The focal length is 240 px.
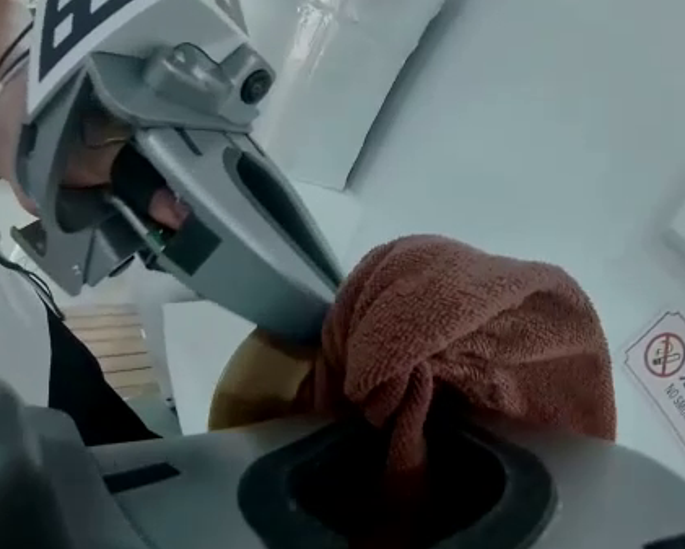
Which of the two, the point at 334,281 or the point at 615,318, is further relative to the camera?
the point at 615,318

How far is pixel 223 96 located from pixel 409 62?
24.92 inches

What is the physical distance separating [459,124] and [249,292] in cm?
50.4

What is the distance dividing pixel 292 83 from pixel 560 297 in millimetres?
544

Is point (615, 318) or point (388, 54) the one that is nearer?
point (615, 318)

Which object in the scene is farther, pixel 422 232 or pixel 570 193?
pixel 422 232

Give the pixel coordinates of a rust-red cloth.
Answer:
[474, 334]

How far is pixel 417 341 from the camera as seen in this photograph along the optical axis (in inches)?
2.95

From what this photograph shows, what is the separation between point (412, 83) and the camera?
0.48 meters

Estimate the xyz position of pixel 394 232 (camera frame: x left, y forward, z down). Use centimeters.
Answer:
(-11.6, 54.5, -9.7)

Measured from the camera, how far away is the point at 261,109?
43.3 cm

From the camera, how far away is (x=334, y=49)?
15.22 inches

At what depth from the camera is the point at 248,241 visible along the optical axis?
0.08 metres

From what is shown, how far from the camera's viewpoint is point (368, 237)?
2.010ft

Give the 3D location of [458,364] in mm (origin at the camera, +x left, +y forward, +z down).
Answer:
(-40, 77, 32)

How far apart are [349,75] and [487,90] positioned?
278 millimetres

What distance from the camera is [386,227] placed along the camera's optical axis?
1.852 ft

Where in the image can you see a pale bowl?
(246, 383)

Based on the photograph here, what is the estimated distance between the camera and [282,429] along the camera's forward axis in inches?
3.01
